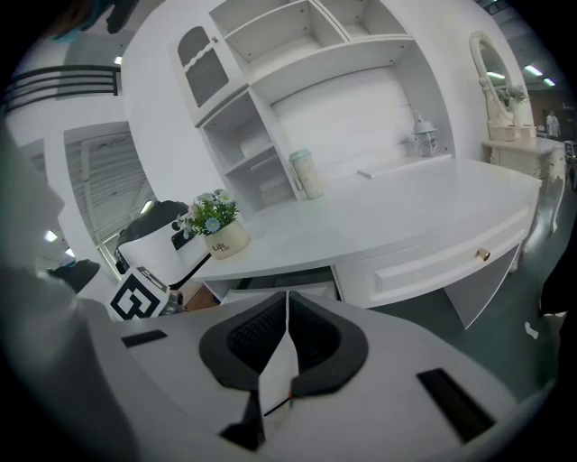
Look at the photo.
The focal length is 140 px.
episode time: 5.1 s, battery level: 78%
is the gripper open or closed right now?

the gripper looks closed, with its two dark fingers together.

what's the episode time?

5.1 s

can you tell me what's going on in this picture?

a gripper is in front of a white desk with shelves above it, with a pot of flowers and a pale tumbler on top, and an ornate mirror in the background.

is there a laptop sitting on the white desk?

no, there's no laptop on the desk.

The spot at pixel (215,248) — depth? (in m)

0.347

